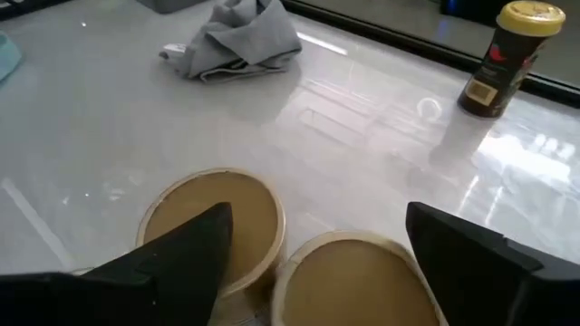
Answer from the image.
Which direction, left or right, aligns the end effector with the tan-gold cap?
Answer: Right.
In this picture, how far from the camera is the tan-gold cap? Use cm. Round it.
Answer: 26 centimeters.
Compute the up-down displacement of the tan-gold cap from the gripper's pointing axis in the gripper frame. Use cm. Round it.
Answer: 9 centimeters up.
